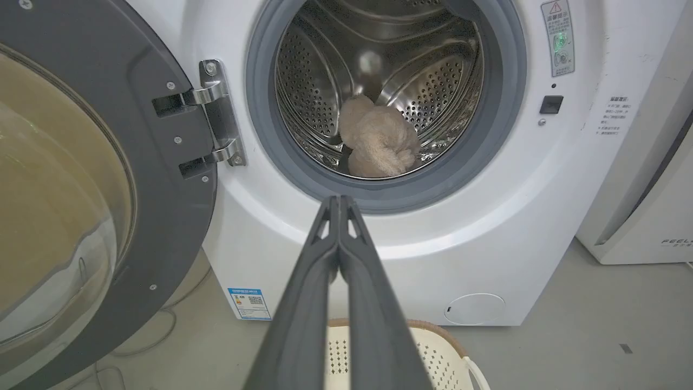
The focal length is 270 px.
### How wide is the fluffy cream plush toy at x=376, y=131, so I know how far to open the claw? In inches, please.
5.3 inches

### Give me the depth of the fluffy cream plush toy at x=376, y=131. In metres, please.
0.471 metres

